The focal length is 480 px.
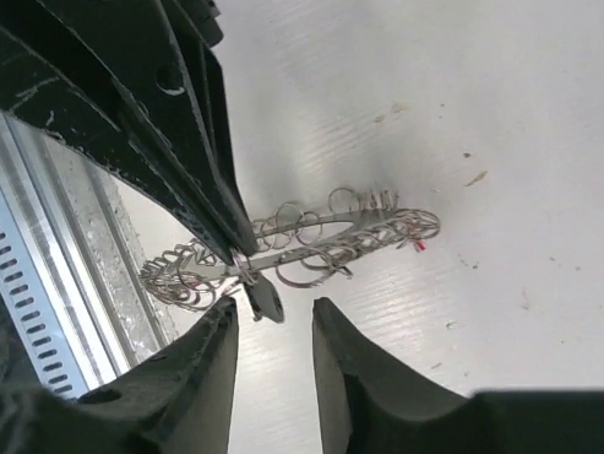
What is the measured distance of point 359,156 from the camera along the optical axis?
1.047ft

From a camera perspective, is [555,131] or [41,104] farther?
[555,131]

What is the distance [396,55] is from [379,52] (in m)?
0.011

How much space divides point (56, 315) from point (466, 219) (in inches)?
12.24

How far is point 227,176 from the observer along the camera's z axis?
0.616 ft

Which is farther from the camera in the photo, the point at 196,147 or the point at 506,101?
the point at 506,101

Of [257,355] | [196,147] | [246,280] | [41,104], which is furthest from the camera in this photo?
[257,355]

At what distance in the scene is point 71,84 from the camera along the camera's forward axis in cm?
11.8

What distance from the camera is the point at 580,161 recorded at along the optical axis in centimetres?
30.4

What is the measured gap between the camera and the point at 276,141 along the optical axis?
1.064 ft

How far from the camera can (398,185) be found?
31.8 cm

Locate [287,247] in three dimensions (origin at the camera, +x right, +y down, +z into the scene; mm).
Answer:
(-11, 14, 330)

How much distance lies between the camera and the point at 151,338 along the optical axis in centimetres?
35.4

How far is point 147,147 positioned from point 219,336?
67mm

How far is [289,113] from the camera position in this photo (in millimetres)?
322

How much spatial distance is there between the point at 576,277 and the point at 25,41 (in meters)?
0.323

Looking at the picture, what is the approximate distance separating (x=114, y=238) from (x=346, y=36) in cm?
21.6

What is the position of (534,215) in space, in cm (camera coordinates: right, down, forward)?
(14.8, -0.7, 31.0)

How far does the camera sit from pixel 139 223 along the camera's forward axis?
1.130 feet

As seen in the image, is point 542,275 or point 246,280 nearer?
point 246,280

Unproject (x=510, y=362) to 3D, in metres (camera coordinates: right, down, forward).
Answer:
(0.139, 0.091, 0.320)

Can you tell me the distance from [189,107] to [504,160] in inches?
9.24

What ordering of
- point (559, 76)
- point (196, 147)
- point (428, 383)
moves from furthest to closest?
point (559, 76) > point (196, 147) > point (428, 383)
